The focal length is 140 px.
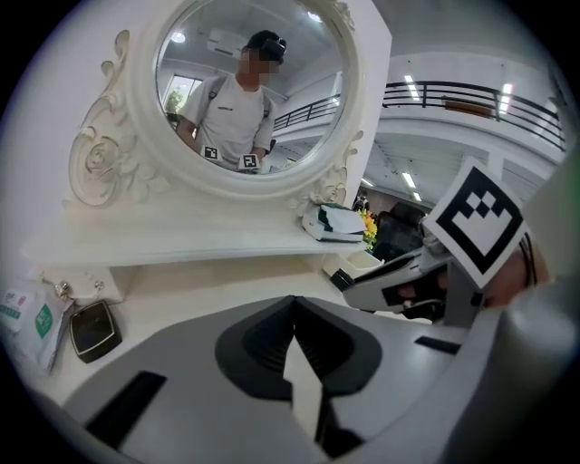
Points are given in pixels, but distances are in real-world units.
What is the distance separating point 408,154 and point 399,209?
266.9 cm

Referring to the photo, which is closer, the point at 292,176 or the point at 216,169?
the point at 216,169

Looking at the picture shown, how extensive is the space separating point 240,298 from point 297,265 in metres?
0.176

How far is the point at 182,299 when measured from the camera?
16.2 cm

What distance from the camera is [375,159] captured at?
330.1 centimetres

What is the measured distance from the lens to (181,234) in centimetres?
17.1

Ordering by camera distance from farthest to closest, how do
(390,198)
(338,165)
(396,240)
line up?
(390,198) > (396,240) > (338,165)

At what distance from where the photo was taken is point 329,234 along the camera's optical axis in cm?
29.1

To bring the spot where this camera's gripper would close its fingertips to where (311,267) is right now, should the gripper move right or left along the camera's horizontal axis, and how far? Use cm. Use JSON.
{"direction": "right", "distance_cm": 4.2}

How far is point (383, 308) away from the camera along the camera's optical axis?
11.0 centimetres

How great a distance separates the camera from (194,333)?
4.8 centimetres

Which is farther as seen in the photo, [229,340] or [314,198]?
[314,198]

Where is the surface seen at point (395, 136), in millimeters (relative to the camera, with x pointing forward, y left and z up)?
(1789, -1825, 1685)

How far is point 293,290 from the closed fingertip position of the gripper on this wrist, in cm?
16.6

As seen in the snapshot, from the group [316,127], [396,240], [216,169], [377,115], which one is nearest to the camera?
[216,169]

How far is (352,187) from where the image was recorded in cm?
50.6

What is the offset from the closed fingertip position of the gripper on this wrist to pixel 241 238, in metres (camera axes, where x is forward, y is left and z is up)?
(0.102, 0.089, 0.041)

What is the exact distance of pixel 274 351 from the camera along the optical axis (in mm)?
72

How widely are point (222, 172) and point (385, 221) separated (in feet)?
4.557

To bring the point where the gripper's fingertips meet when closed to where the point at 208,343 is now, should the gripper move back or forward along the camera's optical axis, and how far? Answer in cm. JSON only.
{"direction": "back", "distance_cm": 6.6}

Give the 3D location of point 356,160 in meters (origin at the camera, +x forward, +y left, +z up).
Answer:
(0.450, -0.239, 0.263)

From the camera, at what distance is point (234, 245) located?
0.187 metres

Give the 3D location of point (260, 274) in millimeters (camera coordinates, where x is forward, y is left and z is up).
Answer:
(280, 68, -91)

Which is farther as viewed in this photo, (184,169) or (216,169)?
(216,169)

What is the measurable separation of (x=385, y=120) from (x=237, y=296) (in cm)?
313.0

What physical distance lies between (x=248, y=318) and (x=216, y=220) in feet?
0.736

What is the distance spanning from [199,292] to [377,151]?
416.9 cm
